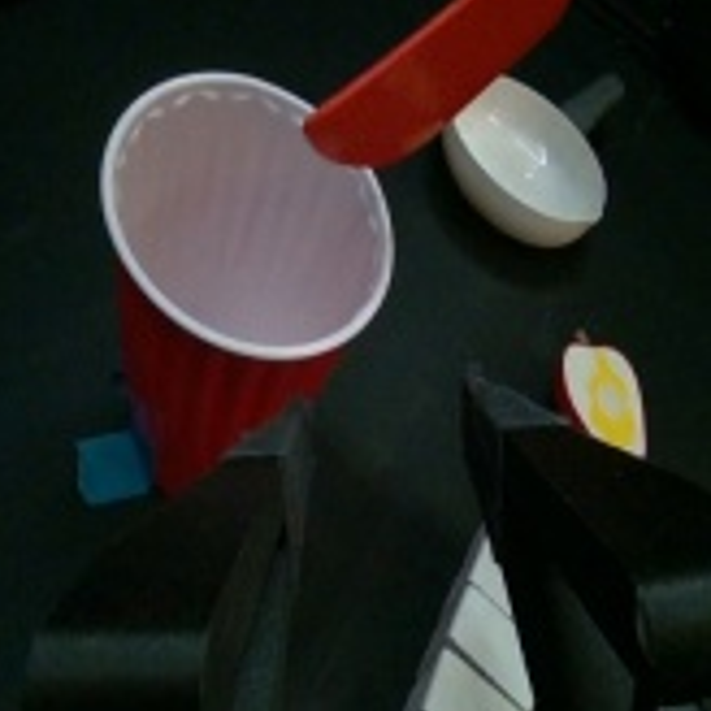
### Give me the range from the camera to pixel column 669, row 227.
0.559 meters.

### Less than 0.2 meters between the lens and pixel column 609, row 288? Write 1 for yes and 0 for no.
0

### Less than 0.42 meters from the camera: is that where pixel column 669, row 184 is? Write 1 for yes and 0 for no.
0

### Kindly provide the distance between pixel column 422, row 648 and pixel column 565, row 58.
0.531 meters.

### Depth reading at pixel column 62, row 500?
0.275 meters.

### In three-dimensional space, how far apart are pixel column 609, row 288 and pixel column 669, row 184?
0.171 meters.

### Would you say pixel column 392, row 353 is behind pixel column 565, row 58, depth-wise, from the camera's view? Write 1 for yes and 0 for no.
0

